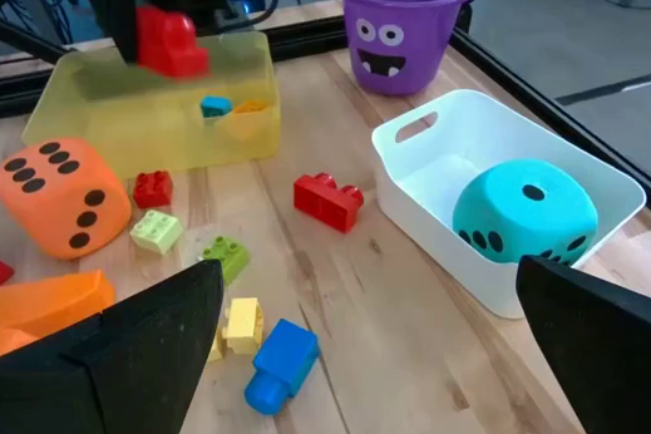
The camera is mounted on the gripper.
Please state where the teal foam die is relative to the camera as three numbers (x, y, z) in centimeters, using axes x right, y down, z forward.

(13.4, 0.3, 29.3)

